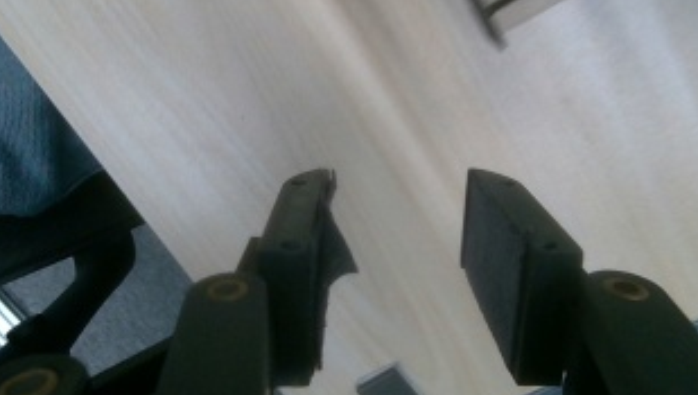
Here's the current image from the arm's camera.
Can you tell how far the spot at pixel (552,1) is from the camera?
About 0.161 meters
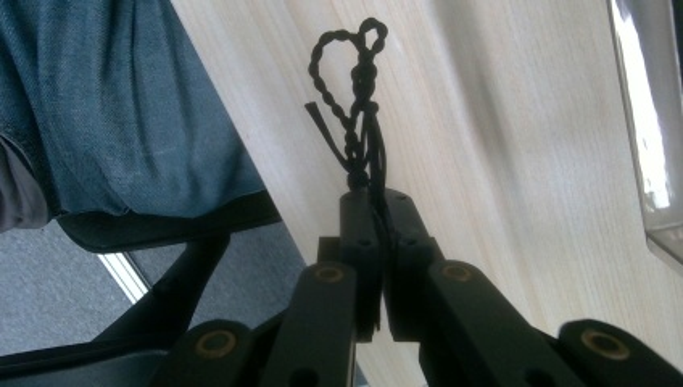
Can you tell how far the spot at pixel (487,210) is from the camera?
About 0.184 meters
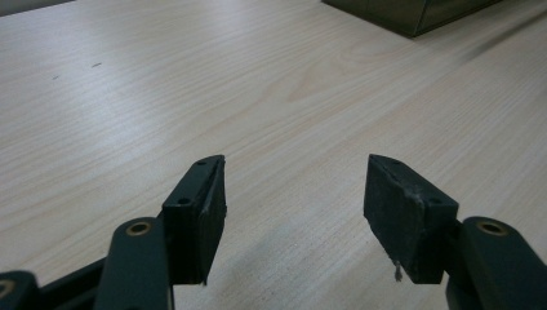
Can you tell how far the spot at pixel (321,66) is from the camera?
About 0.270 meters
